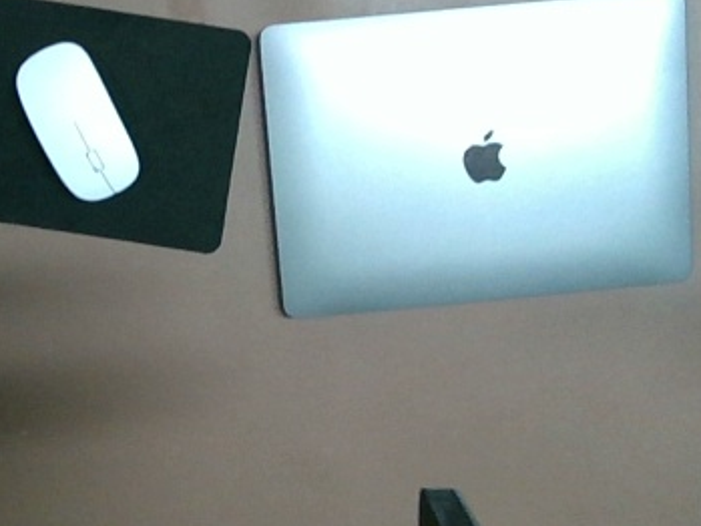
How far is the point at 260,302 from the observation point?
574mm

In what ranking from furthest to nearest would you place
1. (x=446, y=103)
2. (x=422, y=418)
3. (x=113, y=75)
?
(x=422, y=418) → (x=446, y=103) → (x=113, y=75)

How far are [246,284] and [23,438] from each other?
206mm

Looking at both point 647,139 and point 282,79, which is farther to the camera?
point 647,139

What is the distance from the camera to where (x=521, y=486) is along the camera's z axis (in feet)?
2.064

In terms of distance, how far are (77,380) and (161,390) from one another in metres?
0.063

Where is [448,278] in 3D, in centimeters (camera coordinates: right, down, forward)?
(7.0, 1.0, 58.7)

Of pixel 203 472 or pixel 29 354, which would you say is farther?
pixel 203 472

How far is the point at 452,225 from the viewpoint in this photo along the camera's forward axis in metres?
0.580

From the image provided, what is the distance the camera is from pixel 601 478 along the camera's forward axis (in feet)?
2.091

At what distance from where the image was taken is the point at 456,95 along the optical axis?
56.4cm

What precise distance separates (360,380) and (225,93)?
0.235 meters

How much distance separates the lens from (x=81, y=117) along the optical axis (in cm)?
51.0

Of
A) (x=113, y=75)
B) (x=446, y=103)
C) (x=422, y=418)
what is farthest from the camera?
(x=422, y=418)

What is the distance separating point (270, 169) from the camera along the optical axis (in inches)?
21.88

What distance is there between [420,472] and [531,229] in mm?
202

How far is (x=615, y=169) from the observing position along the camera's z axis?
591 mm

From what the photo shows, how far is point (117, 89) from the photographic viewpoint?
53.1cm

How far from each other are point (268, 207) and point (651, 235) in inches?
11.14

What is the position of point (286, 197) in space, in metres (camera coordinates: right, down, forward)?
(-0.047, -0.047, 0.559)

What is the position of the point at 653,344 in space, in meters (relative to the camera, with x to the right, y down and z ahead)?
(0.225, 0.060, 0.623)

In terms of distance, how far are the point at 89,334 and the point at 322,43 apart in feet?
0.889
